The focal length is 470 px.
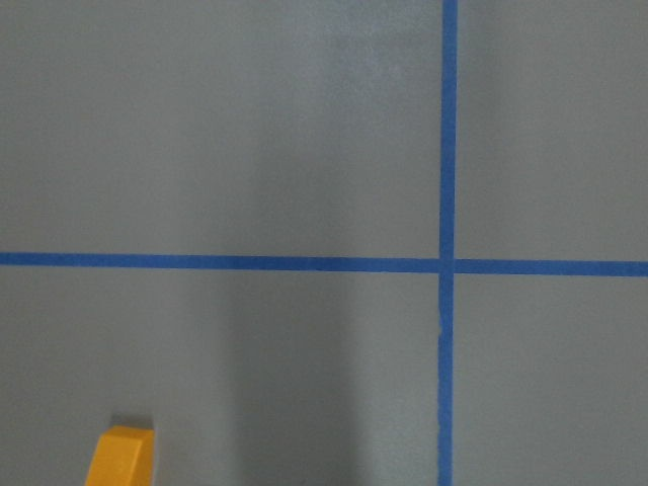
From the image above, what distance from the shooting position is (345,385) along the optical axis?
325mm

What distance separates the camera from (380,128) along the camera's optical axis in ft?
1.06

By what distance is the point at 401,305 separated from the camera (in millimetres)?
322

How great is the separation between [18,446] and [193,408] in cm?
14.1

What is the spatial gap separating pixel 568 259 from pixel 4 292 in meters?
0.41

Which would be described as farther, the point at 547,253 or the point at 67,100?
the point at 67,100

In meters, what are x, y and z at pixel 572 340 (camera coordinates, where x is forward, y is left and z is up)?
(0.309, -0.164, -0.066)

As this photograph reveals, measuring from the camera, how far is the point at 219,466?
0.33 meters

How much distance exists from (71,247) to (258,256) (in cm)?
14.2

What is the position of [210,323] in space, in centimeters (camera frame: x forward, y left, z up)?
(33.6, 8.3, -5.9)

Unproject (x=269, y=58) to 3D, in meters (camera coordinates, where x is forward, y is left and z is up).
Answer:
(0.332, 0.039, 0.130)

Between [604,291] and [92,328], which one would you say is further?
[92,328]

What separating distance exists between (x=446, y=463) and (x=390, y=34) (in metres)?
0.30

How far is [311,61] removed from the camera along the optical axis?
0.33 meters

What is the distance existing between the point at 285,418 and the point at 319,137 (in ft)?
0.65

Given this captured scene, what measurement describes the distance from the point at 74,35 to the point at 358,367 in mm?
321

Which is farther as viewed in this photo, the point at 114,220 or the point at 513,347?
the point at 114,220

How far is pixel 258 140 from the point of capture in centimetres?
33.3

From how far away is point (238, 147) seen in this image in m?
0.34

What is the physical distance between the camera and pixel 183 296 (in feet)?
1.11

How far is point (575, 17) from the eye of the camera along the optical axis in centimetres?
31.0
